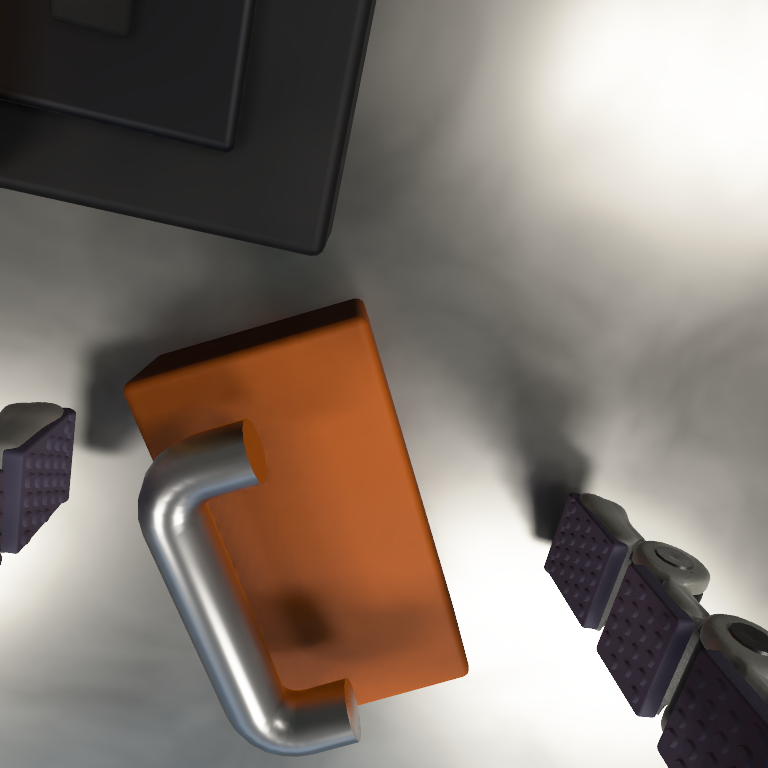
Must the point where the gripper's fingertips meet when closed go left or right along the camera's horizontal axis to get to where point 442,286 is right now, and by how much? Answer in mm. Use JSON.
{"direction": "right", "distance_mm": 27}

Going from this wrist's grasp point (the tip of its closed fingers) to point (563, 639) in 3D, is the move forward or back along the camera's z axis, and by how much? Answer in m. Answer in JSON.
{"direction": "forward", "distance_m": 0.026}

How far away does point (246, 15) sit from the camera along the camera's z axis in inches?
3.20

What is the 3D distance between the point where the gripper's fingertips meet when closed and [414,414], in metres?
0.028

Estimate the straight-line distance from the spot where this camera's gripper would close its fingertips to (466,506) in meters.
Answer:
0.037

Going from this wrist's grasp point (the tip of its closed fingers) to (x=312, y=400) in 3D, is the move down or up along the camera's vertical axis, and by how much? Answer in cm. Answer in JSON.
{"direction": "up", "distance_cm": 2.3}

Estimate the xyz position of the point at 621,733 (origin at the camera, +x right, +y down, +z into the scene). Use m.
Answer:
(0.071, 0.105, 0.184)

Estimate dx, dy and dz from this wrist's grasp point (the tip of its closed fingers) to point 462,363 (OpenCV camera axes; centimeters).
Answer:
(3.2, -3.1, 0.0)

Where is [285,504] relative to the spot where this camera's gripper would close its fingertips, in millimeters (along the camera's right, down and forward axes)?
(-7, -1, -19)

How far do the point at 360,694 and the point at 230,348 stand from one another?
0.086 m

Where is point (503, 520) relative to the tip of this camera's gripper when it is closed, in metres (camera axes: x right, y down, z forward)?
(0.044, 0.010, 0.014)

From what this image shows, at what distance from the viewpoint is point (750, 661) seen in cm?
10.0

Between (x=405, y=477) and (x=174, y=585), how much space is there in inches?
1.91

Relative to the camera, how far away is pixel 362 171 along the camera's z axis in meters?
0.133

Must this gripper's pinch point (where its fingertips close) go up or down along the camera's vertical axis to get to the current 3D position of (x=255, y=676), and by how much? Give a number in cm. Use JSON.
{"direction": "down", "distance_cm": 2.9}

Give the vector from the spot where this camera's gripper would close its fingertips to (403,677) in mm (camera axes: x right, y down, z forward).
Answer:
(18, 42, -4)

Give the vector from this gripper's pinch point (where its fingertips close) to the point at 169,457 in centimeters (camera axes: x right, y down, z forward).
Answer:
(-2.3, -1.4, -4.3)

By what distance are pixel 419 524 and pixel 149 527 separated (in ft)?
0.180

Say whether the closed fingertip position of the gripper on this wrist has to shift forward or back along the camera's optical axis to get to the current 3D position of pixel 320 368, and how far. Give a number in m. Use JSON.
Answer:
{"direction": "back", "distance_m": 0.027}

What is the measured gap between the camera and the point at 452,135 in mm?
132
